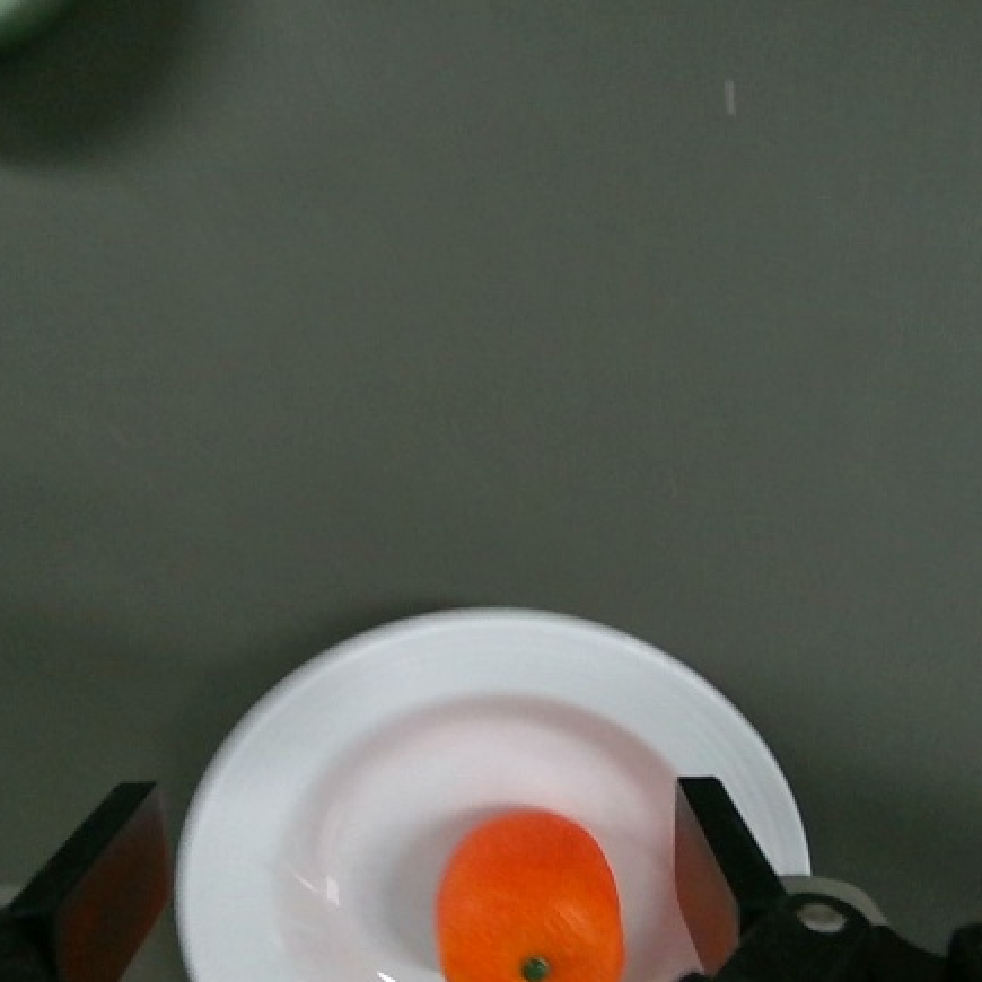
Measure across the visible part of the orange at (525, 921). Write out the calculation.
Actual size ~ 6.1 cm
Edge pixels: (435, 933), (619, 910)
Size in pixels = sqrt((619 - 435)**2 + (933 - 910)**2) = 185 px
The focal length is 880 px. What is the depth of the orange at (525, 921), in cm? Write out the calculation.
Depth = focal length * actual size / size in pixels = 880 * 6.1 / 185 = 29.0 cm
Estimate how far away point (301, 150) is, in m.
0.293
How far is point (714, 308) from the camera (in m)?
0.302
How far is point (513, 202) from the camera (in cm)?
29.6
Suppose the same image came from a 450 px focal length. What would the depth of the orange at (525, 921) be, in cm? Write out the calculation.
Depth = focal length * actual size / size in pixels = 450 * 6.1 / 185 = 14.8 cm
